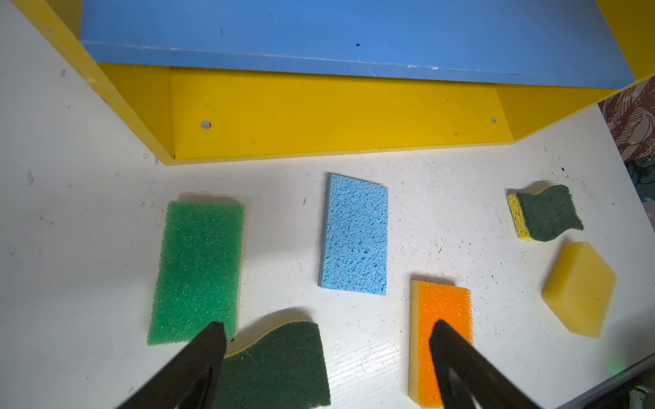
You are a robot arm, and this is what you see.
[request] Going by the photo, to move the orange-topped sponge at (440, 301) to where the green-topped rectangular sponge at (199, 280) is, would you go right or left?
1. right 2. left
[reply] 2
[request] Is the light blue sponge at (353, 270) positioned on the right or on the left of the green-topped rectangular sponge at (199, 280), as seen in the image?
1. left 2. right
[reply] 2
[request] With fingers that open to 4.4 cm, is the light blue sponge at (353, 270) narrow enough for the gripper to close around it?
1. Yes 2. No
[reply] 2
